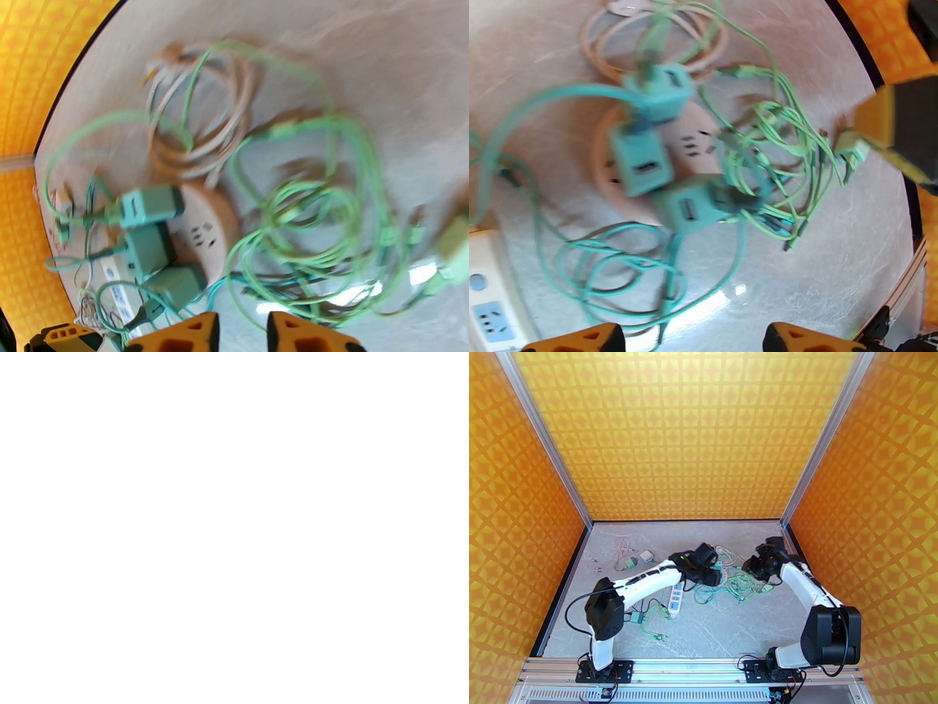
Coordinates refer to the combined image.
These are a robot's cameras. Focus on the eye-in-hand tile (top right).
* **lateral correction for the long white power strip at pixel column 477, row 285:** left
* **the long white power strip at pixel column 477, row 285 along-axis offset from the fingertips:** 1.5 in
